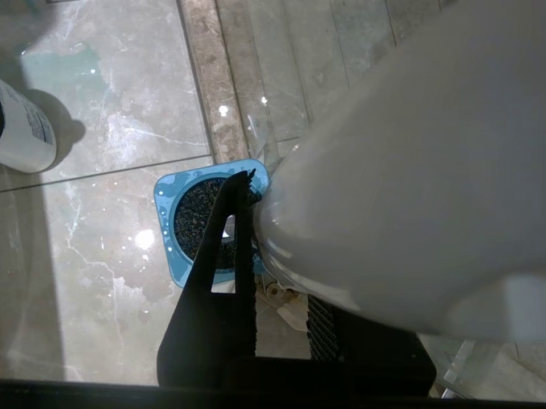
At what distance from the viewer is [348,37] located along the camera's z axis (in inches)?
20.64

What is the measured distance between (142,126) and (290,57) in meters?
0.220

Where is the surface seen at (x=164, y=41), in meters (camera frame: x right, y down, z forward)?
(-0.149, -0.223, 0.493)

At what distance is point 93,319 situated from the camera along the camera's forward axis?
1.460ft

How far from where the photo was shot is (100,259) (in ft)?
1.478

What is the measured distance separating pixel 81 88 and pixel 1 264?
9.56 inches

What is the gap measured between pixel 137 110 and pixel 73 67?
0.323 ft

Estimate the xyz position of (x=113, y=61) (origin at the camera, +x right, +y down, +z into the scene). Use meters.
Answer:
(-0.212, -0.191, 0.473)

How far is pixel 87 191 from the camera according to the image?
0.452 meters

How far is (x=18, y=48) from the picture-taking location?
1.455 ft

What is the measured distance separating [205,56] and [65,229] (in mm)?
279

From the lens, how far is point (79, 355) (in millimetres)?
440

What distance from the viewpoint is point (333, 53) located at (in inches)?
20.32

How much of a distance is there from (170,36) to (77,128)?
178 mm

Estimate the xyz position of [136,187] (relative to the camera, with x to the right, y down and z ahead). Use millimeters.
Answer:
(-178, -23, 467)

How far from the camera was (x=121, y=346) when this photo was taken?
45.1 centimetres

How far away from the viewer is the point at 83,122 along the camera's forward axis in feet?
1.496

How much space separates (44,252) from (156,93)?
0.821 ft
